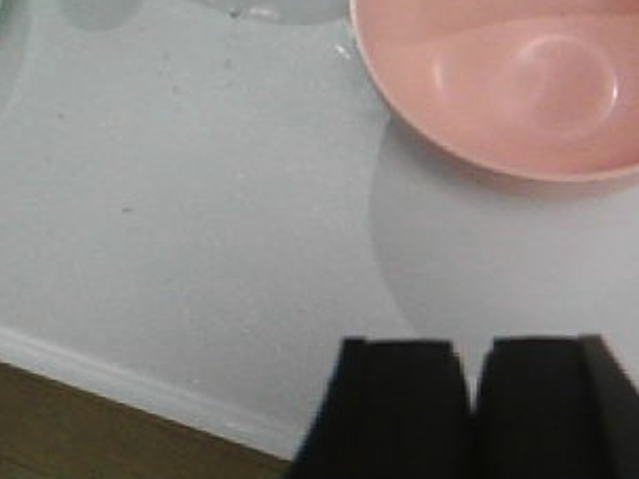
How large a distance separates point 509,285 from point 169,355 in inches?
4.47

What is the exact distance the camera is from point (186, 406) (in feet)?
1.133

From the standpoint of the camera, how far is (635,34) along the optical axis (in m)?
0.366

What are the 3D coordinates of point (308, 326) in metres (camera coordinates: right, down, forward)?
(-0.003, 0.028, 0.351)

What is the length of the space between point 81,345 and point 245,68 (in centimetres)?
11.4

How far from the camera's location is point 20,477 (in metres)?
1.115

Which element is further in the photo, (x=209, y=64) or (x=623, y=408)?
(x=209, y=64)

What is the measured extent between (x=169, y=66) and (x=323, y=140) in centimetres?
6.5

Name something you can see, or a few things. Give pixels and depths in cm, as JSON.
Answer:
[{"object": "pink bowl", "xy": [559, 5], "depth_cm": 37.5}]

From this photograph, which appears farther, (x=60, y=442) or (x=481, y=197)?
(x=60, y=442)

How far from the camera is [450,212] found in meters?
0.362

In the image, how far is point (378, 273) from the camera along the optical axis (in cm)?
35.5

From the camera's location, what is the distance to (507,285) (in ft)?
1.146

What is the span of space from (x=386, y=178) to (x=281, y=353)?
0.071 meters

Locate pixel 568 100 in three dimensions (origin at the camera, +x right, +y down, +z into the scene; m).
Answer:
(0.088, -0.049, 0.360)

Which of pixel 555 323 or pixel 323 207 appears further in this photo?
pixel 323 207

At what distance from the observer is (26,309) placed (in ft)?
1.186

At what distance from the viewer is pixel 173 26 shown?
39.9 centimetres
